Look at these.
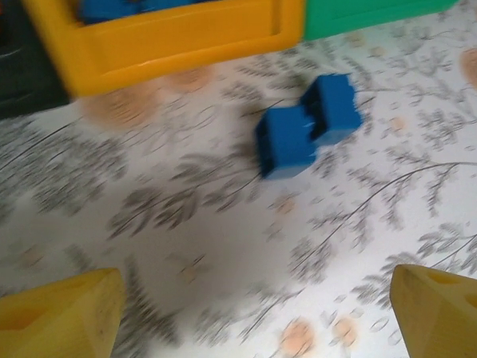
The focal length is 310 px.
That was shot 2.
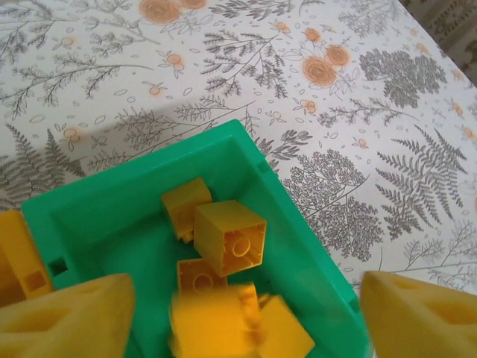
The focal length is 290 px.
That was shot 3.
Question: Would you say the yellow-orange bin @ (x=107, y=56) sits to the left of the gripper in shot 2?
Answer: Yes

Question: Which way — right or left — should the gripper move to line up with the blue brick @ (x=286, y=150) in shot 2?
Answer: right

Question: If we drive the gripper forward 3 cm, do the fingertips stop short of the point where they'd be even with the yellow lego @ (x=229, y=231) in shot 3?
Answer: Yes

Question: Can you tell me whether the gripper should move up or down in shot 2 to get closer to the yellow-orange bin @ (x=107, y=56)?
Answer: up

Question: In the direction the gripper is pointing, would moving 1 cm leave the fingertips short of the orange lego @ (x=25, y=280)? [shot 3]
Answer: Yes

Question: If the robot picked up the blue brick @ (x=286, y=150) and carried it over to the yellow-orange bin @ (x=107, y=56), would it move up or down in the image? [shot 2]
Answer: up

